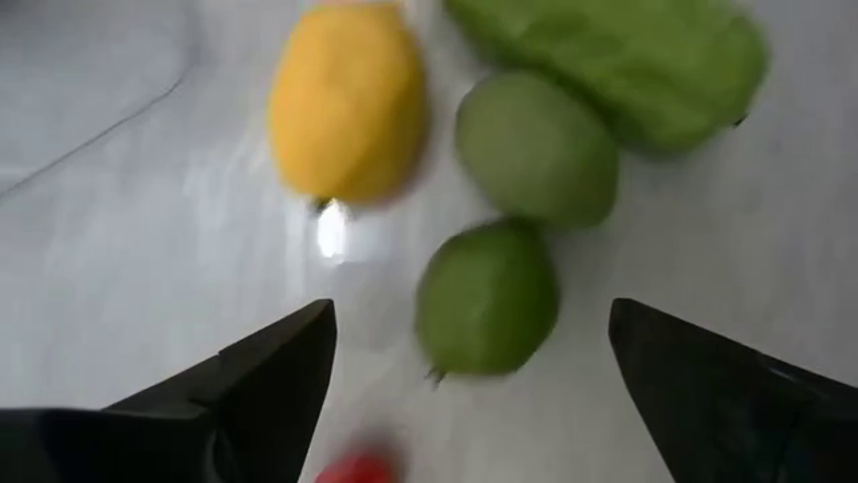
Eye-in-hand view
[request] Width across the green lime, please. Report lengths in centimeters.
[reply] 5.5 centimeters
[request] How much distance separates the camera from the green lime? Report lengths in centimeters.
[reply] 14.2 centimeters
